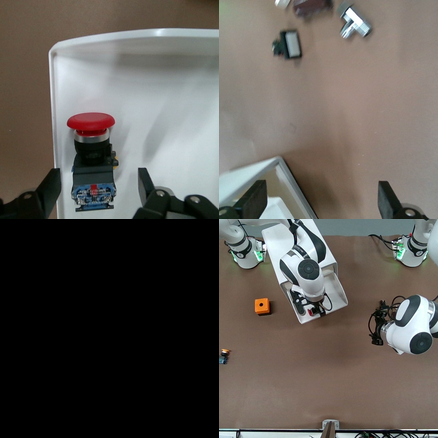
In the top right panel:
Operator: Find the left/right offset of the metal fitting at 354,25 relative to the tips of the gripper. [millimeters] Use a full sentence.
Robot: For the fingers to line up with the metal fitting at 354,25, the hand should shift 40 mm to the right.
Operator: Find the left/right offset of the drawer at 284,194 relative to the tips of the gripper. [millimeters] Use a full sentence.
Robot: For the fingers to line up with the drawer at 284,194, the hand should shift 127 mm to the left.
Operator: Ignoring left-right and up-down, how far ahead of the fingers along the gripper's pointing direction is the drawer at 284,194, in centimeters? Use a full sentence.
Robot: Counting only the direction the gripper points, the drawer at 284,194 is ahead of the jaw tips by 34.5 cm.
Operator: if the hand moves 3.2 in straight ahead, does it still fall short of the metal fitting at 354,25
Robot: yes
